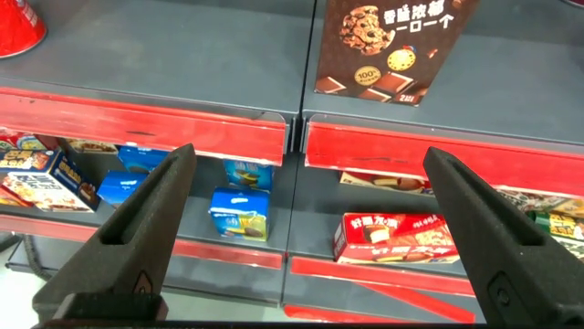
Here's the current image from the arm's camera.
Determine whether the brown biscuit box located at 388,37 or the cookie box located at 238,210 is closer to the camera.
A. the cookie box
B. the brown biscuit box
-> B
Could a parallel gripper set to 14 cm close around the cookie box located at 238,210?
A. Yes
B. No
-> A
